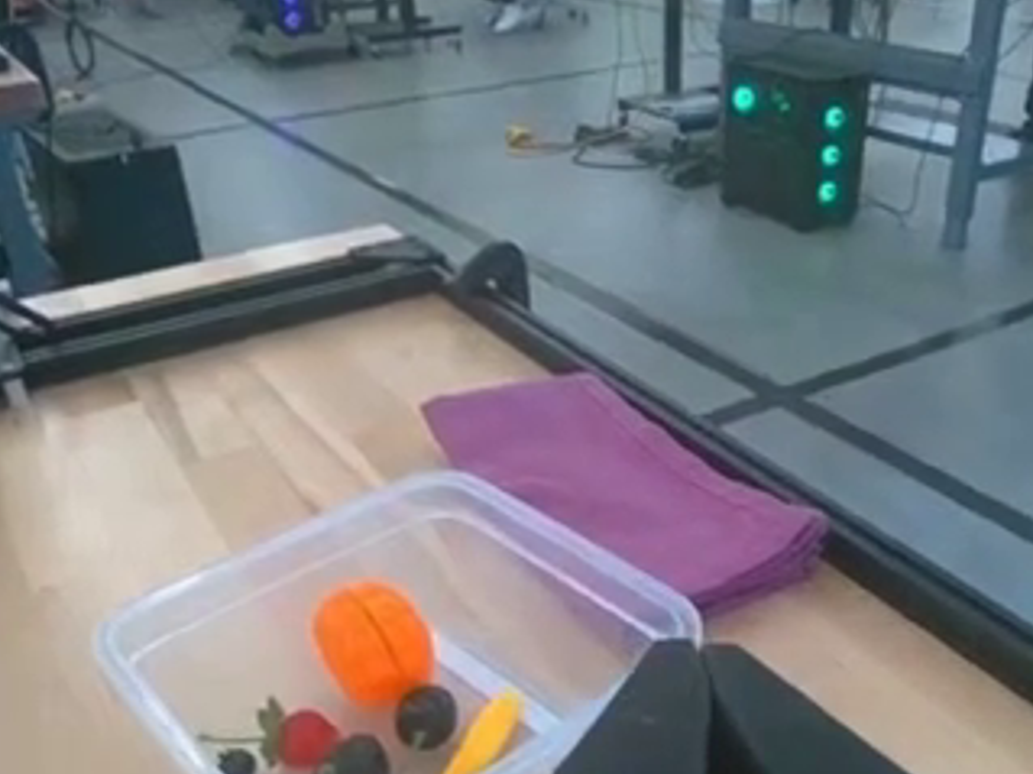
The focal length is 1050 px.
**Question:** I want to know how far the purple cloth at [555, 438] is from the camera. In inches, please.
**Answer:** The camera is 24 inches from the purple cloth at [555, 438].

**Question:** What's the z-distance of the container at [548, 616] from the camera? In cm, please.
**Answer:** I'd say 46 centimeters.

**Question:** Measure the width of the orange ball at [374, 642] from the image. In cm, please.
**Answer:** About 4 centimeters across.

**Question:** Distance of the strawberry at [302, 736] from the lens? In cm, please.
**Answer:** Somewhere near 40 centimeters.

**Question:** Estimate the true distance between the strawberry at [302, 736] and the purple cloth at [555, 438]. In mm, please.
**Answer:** Around 255 millimeters.

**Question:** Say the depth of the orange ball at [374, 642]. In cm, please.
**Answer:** The orange ball at [374, 642] sits about 41 centimeters away.

